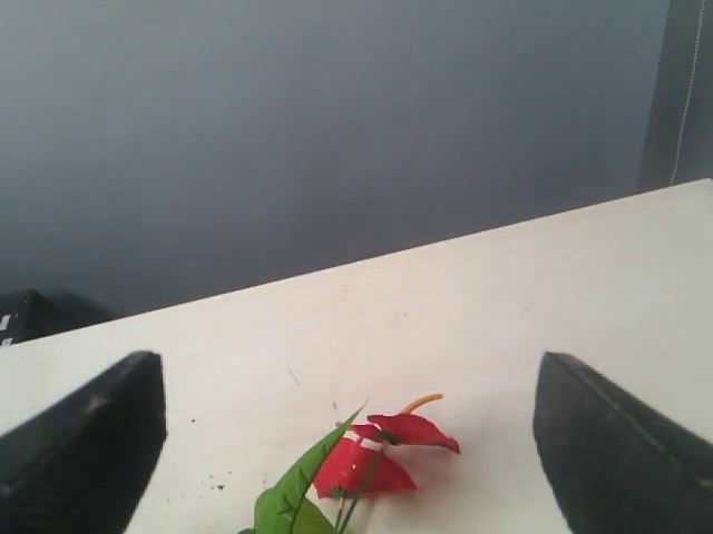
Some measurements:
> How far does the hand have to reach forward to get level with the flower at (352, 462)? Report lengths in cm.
~24.6cm
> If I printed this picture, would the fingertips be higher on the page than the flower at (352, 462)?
yes
